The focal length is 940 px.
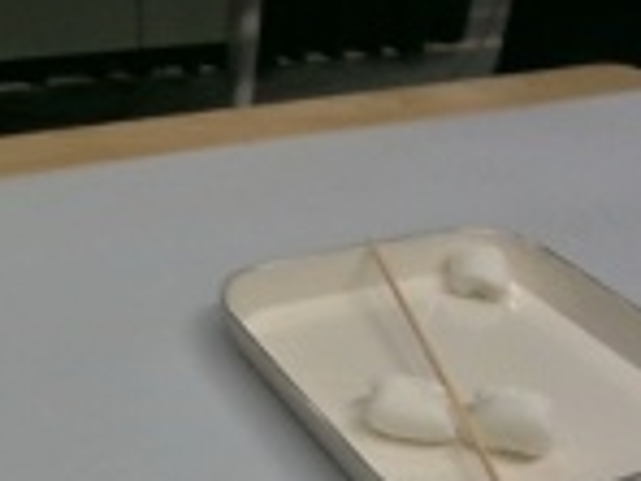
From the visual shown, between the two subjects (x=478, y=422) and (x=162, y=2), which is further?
(x=162, y=2)

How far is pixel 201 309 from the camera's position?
1.225 ft

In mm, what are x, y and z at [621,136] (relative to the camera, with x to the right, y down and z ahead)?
(174, -60, 608)

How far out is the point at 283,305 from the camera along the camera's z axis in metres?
0.38

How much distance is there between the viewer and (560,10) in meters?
1.67

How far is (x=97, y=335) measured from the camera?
34.7 cm

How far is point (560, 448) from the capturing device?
327 mm

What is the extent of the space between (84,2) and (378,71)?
3.215 feet

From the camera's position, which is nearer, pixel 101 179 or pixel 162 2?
pixel 101 179

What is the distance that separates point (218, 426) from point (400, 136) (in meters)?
0.29

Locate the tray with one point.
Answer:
[275,318]

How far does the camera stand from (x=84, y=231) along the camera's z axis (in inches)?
16.35

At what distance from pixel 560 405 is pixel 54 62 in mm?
1788

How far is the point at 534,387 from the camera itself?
35.5 centimetres

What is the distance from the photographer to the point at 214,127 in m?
0.58

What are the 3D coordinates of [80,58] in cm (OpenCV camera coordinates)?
(-50.0, -37.8, 192.7)

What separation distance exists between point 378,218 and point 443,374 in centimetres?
13.5

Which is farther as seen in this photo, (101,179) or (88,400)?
(101,179)
